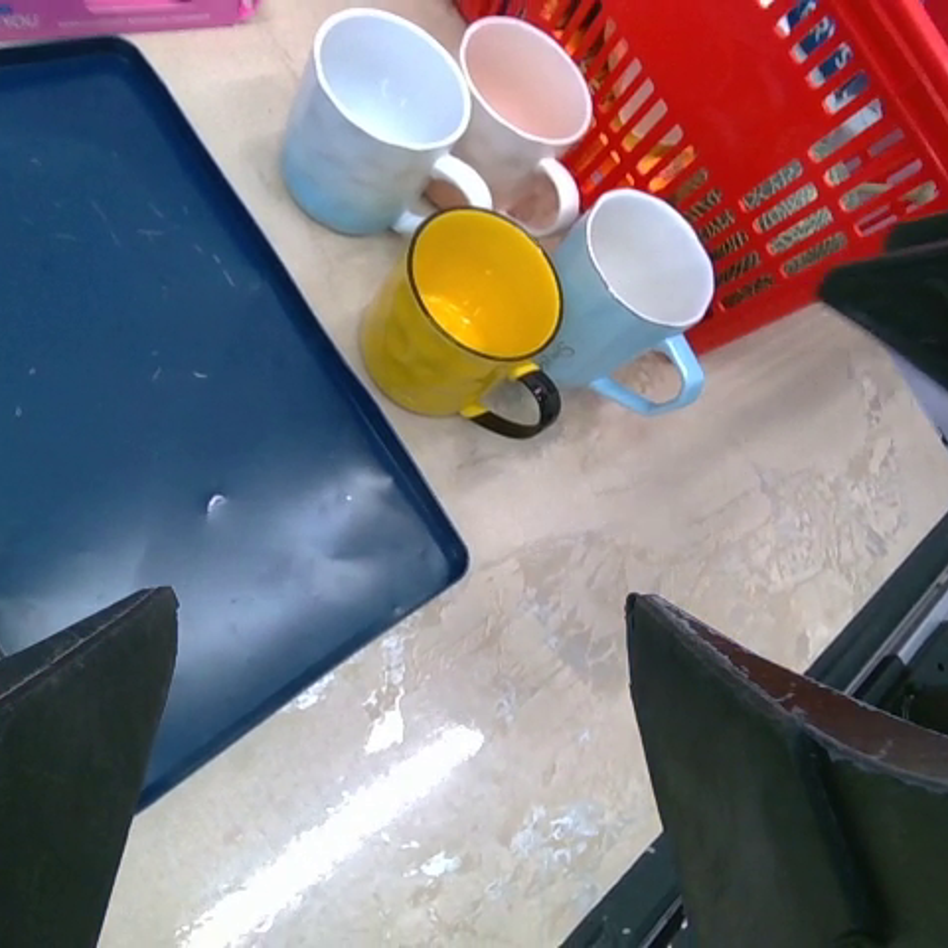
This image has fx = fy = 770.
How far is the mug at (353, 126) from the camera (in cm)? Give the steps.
Actual size ≈ 10.3 cm
Opposite edges: (286, 141), (469, 101)
Apparent size = √((469 - 286)² + (141 - 101)²) = 187 px
Depth = focal length · actual size / apparent size = 770 · 10.3 / 187 = 42.4 cm
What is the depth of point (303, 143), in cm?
41.4
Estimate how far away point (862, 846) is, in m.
0.067
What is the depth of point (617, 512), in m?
0.488
